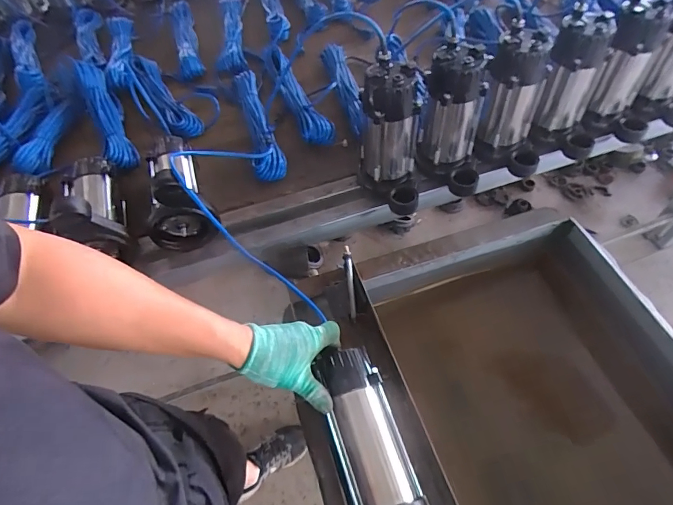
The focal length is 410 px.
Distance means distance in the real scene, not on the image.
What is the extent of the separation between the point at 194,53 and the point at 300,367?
37.25 inches

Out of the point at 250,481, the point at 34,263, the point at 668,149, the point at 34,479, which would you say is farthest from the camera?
the point at 668,149

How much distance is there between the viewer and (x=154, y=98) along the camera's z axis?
932mm

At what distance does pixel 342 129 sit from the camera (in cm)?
96.8

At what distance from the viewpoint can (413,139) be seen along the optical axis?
77.0 centimetres

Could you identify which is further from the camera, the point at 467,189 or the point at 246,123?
the point at 246,123

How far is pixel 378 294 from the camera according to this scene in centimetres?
76.7

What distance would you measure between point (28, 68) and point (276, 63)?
624 mm

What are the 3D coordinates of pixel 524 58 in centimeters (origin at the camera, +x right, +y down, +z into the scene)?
(31.6, -32.7, 68.8)

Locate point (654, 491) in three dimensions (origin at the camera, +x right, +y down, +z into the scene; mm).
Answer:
(506, 380, 649)

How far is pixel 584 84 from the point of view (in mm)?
767

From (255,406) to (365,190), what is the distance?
0.88 metres

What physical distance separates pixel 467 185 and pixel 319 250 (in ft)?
3.28

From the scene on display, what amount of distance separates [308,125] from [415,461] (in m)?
0.68

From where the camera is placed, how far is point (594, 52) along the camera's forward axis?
0.71m

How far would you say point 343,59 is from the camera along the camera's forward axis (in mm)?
1064

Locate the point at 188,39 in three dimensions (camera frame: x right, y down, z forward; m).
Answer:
(-0.390, -0.561, 1.076)

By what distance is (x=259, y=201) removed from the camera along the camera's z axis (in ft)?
2.72

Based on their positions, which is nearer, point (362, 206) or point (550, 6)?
point (362, 206)

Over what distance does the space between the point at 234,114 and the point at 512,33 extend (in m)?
0.60

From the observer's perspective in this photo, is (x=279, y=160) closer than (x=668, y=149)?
Yes

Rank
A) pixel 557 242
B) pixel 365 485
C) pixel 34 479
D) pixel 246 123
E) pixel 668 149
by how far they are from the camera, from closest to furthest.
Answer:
1. pixel 34 479
2. pixel 365 485
3. pixel 557 242
4. pixel 246 123
5. pixel 668 149

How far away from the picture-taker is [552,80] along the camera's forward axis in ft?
2.42
